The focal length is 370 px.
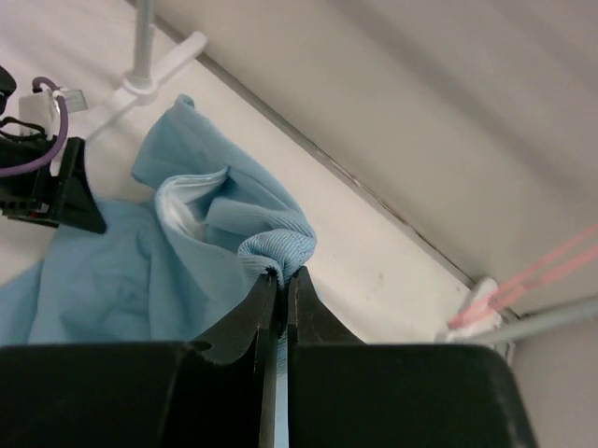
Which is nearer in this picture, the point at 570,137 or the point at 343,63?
the point at 570,137

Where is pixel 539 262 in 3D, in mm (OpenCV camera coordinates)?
(428, 65, 655)

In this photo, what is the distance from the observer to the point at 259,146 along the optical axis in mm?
679

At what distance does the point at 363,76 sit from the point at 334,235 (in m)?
0.27

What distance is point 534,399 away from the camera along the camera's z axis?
0.64m

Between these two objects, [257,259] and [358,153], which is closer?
[257,259]

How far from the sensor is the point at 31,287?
0.43 meters

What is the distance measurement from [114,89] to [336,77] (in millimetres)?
371

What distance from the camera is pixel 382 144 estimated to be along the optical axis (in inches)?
26.13

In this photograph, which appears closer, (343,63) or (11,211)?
(11,211)

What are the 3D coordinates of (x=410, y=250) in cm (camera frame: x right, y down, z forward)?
(21.3, 4.6, 71.6)

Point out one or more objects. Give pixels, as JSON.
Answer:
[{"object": "hanger", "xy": [562, 272]}]

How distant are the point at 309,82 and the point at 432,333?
1.626 feet

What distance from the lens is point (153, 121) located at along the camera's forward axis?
0.61 meters

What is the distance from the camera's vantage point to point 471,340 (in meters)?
0.59

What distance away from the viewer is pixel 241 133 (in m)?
0.68

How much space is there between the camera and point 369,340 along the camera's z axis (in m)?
0.60

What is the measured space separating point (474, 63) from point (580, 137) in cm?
17.7
